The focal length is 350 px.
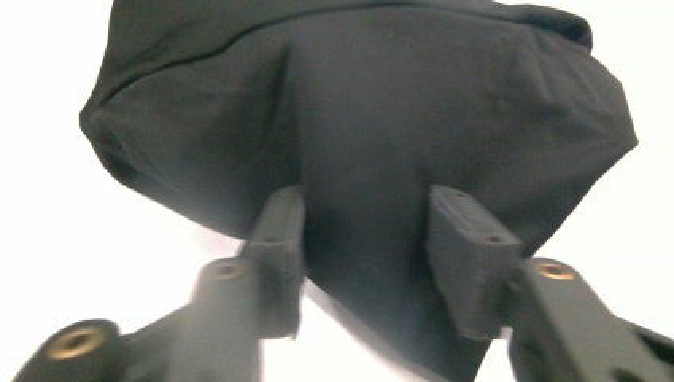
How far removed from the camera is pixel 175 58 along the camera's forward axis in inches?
4.84

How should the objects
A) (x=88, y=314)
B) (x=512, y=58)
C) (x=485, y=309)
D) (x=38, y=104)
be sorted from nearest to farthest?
(x=485, y=309), (x=88, y=314), (x=512, y=58), (x=38, y=104)

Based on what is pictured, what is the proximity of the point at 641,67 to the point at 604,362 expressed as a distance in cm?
21.8

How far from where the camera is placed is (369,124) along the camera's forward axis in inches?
4.33

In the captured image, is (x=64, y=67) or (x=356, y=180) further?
(x=64, y=67)

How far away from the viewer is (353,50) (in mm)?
123

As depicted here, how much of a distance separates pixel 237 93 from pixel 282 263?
0.068 m

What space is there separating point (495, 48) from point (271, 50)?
82 mm

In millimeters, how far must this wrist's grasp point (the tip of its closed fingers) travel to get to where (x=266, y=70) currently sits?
58

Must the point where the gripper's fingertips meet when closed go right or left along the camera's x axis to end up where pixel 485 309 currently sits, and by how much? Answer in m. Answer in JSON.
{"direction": "right", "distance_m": 0.024}

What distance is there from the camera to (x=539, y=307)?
6.3cm

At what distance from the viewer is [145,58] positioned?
0.124 meters

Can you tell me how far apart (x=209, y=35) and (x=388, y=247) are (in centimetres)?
9.8

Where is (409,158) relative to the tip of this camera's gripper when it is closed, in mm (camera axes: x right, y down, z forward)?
(15, -17, 1)

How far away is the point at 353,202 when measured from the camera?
109mm

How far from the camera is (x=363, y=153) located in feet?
0.359

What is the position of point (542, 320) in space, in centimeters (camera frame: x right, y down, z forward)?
(3.7, 2.3, 6.1)

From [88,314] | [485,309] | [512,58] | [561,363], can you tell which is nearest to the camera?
[561,363]

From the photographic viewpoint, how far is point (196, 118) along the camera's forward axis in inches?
4.67

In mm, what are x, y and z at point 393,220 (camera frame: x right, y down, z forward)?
(18, 9, 108)

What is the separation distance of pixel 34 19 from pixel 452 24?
0.926 ft

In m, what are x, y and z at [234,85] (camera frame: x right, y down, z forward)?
(-0.035, -0.036, 0.118)

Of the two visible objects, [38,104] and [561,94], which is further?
[38,104]

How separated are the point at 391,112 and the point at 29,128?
18.8cm

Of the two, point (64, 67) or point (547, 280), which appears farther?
point (64, 67)

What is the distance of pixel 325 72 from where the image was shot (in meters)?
0.116

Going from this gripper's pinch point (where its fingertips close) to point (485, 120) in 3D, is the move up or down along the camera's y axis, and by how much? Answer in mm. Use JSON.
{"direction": "up", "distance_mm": 30}
